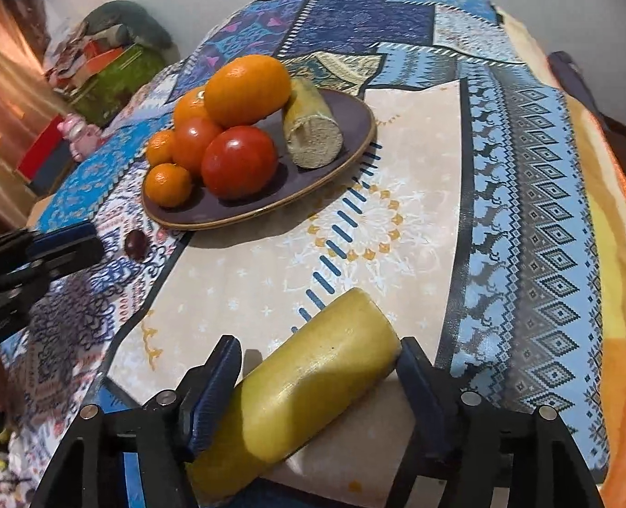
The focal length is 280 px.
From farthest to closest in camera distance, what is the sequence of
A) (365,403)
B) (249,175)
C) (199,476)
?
(249,175) > (365,403) > (199,476)

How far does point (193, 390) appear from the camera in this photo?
7.5 centimetres

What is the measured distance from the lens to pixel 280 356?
0.322ft

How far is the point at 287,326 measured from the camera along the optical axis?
0.435ft

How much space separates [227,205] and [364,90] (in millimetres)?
165

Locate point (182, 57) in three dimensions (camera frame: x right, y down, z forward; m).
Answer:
(-0.756, -1.161, 1.234)

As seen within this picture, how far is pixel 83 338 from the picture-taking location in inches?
5.59

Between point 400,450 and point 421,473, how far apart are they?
0.043ft

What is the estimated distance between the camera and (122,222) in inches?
7.89

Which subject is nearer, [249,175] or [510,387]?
[510,387]

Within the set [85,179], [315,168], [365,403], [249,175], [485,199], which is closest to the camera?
[365,403]

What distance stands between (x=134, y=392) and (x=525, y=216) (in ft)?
0.767

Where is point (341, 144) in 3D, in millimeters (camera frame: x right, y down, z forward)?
(18, -69, 168)

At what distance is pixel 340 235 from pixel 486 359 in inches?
3.85

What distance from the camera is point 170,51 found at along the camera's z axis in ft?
3.834

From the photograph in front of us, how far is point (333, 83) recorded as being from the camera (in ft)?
0.843

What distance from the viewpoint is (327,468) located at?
0.278 ft

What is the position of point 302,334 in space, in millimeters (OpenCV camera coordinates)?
(-4, 30, 102)

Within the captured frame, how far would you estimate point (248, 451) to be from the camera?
78 mm

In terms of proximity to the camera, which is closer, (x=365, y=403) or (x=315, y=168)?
(x=365, y=403)

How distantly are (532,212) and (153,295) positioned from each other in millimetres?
228

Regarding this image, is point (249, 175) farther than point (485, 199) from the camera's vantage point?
Yes

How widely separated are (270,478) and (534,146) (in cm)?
22.8
